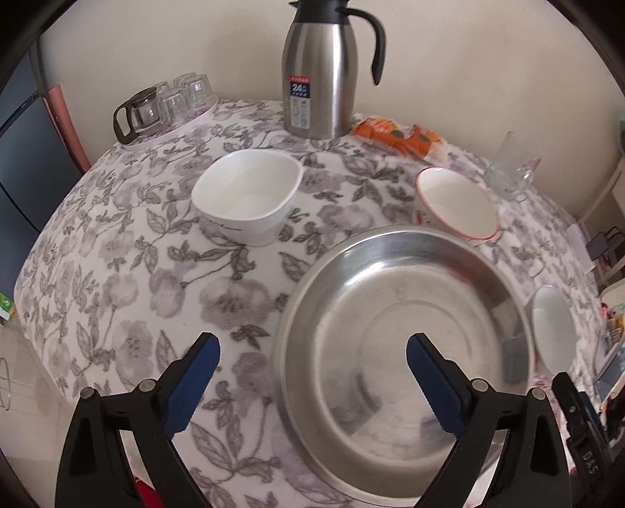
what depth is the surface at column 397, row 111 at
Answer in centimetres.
42.8
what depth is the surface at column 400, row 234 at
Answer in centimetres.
20.2
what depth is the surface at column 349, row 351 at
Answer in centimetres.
18.3
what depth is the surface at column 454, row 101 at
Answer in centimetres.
35.2
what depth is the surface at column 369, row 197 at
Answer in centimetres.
30.4
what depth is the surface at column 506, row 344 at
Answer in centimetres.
16.8
